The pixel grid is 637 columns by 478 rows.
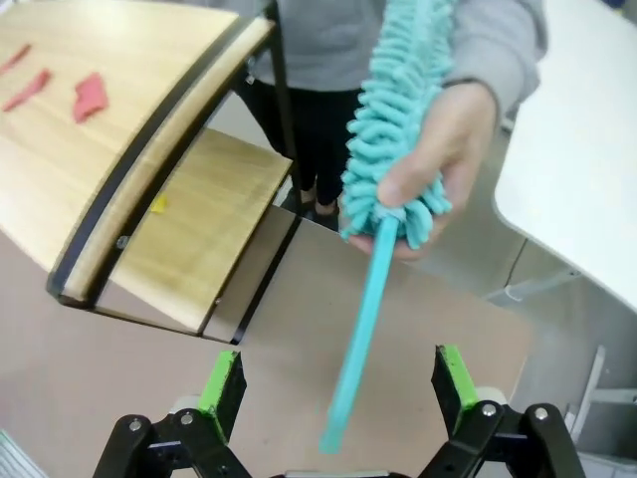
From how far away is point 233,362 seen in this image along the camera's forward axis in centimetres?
12.4

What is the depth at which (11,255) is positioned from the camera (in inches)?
19.99

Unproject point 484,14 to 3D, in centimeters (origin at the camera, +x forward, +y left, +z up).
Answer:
(23.6, -14.1, 19.6)

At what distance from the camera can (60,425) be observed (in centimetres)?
42.6

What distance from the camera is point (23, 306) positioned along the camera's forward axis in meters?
0.48

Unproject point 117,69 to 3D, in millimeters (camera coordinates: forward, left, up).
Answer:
(187, 129, 115)

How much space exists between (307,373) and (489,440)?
1.319ft

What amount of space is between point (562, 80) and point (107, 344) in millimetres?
1056

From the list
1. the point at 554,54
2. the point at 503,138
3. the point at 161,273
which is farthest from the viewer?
the point at 503,138

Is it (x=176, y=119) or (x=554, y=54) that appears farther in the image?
(x=554, y=54)

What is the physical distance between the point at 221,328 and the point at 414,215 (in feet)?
1.18

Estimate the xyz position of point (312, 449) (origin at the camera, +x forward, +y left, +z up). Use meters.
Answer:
(0.430, 0.007, -0.271)

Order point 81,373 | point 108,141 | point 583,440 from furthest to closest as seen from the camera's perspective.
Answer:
1. point 583,440
2. point 81,373
3. point 108,141

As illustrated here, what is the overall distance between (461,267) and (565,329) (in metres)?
0.59

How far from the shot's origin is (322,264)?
504 millimetres

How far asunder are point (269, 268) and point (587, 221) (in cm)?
57.8

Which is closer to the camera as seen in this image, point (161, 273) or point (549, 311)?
point (161, 273)

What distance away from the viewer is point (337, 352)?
46.9 centimetres

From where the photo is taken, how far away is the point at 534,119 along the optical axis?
0.60 m

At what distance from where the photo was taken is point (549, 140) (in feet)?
1.92

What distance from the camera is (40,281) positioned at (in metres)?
0.49

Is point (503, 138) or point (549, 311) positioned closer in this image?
point (549, 311)

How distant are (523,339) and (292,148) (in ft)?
1.40
